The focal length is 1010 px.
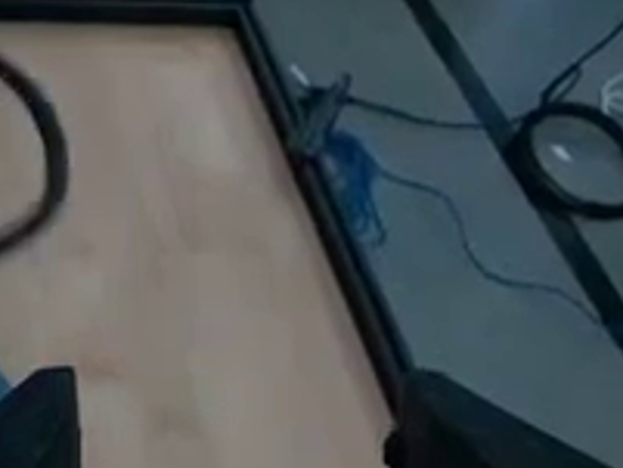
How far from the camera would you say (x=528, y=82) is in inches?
93.74

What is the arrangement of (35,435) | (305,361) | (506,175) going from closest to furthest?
(35,435)
(305,361)
(506,175)

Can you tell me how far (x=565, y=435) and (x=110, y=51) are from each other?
3.762ft

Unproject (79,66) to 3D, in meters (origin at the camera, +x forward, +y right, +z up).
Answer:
(0.808, -0.191, 0.137)

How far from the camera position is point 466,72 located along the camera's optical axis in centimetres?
233.8

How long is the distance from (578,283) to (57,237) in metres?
1.442

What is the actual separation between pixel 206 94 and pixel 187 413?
0.310 metres

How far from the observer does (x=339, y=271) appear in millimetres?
749

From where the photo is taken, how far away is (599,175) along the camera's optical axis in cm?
219.8

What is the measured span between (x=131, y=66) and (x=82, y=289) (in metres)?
0.243

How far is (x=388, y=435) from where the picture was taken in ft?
2.200

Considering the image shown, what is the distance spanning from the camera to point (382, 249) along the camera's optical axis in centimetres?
186.8

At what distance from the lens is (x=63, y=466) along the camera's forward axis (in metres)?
0.089

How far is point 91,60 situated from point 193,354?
0.293 meters

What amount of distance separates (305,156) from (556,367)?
3.686 feet

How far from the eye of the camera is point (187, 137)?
31.32 inches

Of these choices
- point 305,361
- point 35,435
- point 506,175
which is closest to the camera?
point 35,435

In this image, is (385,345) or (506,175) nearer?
(385,345)

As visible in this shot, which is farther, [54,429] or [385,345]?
[385,345]

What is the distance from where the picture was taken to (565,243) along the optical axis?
6.673 feet

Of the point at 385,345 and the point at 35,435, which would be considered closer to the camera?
the point at 35,435

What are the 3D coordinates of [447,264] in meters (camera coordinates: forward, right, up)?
(1.891, 0.235, -0.056)

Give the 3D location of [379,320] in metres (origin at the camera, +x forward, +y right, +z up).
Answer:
(0.718, 0.044, -0.060)
